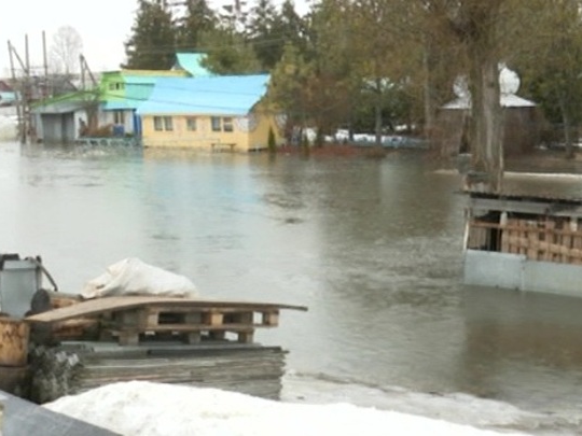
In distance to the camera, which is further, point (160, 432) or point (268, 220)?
point (268, 220)

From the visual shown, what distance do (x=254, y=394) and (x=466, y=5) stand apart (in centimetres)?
1375

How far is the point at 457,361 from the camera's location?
14002 mm

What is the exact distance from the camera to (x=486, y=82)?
934 inches

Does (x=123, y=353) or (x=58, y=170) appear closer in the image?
(x=123, y=353)

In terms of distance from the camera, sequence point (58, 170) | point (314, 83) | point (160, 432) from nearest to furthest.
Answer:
point (160, 432) → point (58, 170) → point (314, 83)

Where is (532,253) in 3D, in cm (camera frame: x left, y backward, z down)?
(-391, -1869, 57)

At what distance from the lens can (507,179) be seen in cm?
4419

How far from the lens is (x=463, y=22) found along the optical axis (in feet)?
74.7

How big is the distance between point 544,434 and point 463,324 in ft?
19.4

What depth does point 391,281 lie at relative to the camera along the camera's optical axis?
65.1ft

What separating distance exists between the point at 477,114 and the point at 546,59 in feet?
98.3

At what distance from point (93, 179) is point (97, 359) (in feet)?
112

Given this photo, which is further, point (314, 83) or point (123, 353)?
point (314, 83)

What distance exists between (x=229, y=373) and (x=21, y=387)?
1.80 meters

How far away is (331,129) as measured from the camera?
213 feet

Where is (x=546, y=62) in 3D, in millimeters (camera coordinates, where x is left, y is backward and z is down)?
(-11853, -53559, -7187)

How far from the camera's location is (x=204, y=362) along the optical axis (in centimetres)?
1022

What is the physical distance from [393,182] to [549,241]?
76.3ft

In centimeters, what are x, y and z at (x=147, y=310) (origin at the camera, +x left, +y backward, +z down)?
(126, -1016, 81)

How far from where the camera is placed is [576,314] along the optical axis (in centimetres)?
1689

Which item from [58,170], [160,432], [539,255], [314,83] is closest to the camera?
[160,432]

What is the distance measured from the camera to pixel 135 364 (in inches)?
387
